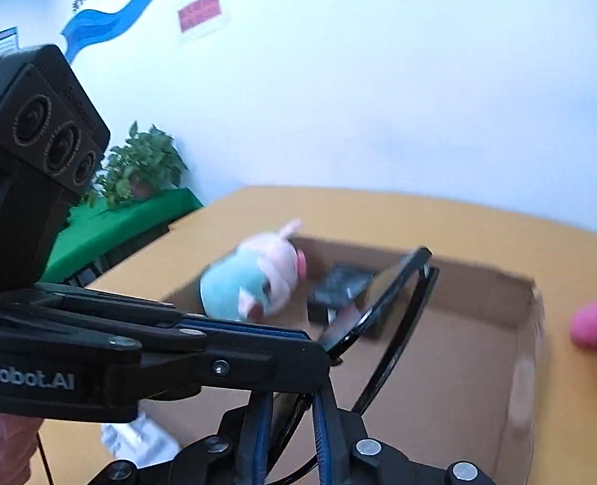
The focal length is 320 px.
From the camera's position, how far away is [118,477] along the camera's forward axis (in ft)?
0.174

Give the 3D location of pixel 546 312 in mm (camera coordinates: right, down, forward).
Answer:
(398, 90, 389)

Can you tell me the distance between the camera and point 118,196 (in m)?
1.275

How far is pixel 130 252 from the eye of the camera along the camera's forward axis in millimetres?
1232

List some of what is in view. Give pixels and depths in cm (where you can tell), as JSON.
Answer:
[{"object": "box", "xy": [520, 354], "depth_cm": 30.7}, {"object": "sunglasses", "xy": [376, 302]}]

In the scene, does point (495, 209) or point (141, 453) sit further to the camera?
point (495, 209)

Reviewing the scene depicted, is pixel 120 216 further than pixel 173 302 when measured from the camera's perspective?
Yes

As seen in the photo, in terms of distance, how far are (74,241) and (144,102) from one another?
0.728 metres

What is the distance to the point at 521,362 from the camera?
29.0 centimetres

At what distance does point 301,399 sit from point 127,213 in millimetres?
1345

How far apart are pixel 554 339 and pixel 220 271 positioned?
0.495 meters

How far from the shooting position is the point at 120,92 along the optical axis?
1365 mm

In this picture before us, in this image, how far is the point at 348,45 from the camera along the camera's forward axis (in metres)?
0.786

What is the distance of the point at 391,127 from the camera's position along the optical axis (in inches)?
32.99

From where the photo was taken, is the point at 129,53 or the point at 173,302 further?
the point at 129,53

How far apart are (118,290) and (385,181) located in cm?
77.2

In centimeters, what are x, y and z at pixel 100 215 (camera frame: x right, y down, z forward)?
(-93.7, -16.7, 131.8)

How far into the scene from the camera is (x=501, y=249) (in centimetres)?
57.1
